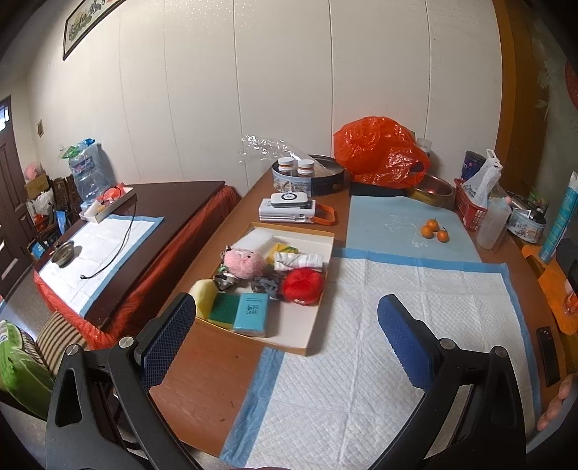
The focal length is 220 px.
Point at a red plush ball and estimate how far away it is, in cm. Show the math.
Location: (302, 286)
Edges: (282, 281), (322, 289)
Apparent size = √((322 - 282)² + (289 - 281)²) = 41 px
Actual size ≈ 7.1 cm
Distance from the camera = focal length × actual size / apparent size = 220 × 7.1 / 41 = 38.1 cm
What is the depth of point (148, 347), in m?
0.064
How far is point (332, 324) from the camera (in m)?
0.352
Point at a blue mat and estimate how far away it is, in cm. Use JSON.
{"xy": [383, 224], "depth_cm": 57.6}
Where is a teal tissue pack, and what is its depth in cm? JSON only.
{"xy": [252, 317], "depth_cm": 33.5}
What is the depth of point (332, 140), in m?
0.843
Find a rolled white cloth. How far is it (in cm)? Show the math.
Location: (298, 261)
Edges: (274, 261), (323, 261)
Apparent size = 323 - 274 = 49 px
Actual size ≈ 9.2 cm
Distance from the camera = focal length × actual size / apparent size = 220 × 9.2 / 49 = 41.3 cm
